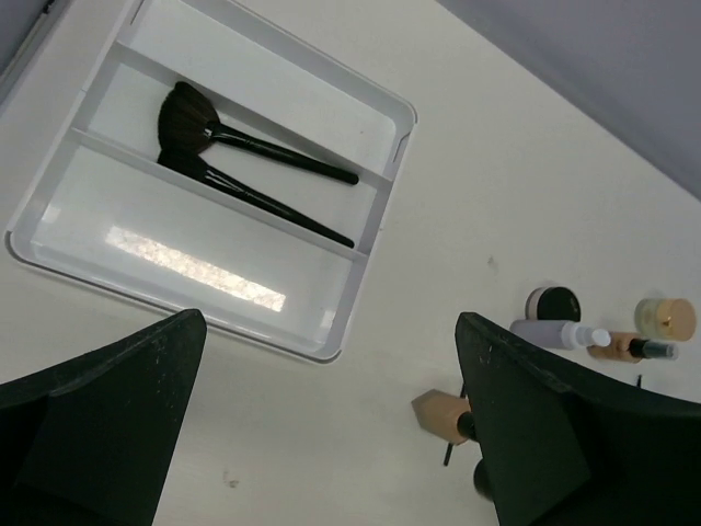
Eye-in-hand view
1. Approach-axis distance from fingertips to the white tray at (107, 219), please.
Roughly 17.1 cm ahead of the tips.
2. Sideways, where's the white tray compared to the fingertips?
That's 19.2 cm left.
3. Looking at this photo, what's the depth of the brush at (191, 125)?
I'd say 36.7 cm.
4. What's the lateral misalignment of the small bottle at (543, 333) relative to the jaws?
It comes to 21.6 cm right.
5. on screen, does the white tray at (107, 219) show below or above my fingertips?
In the photo, the white tray at (107, 219) is above the fingertips.
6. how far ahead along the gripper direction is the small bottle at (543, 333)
15.6 cm forward.
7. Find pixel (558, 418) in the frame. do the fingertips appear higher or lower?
In the frame, the fingertips appear higher than pixel (558, 418).
